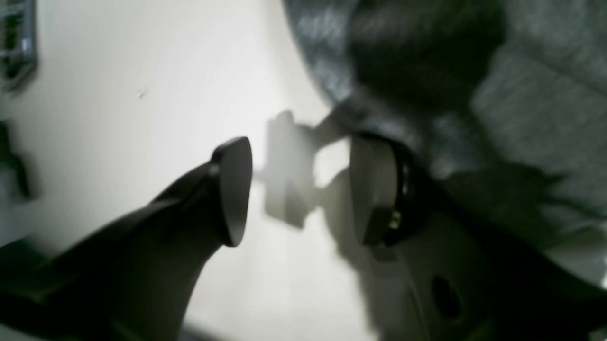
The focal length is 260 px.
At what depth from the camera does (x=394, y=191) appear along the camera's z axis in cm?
7.8

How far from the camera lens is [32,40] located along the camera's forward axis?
28.9 centimetres

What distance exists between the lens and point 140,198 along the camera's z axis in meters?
0.237

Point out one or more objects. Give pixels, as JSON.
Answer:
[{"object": "heather-grey knit T-shirt", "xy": [521, 94]}]

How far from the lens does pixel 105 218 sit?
1.038ft
